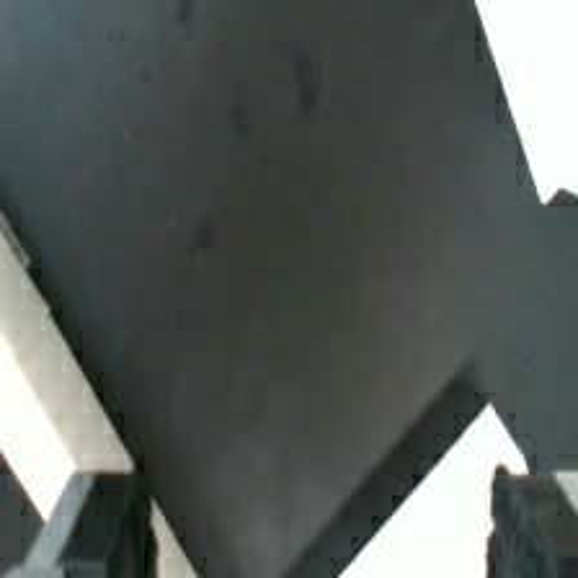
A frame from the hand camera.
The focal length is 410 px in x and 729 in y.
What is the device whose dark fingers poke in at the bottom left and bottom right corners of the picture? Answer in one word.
Gripper
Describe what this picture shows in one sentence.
A close view of a flat, dark grey, smudged surface with bright white shapes around its edges and two dark gripper fingers at the bottom corners.
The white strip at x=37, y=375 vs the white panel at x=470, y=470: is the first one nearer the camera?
yes
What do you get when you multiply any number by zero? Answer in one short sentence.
Any number multiplied by zero is zero.
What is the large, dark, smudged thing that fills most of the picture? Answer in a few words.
A flat dark grey surface
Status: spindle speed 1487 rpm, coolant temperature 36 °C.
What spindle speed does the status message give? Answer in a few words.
1487 rpm
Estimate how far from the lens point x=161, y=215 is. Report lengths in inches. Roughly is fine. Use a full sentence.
Point x=161, y=215 lies at roughly 7in from the camera.
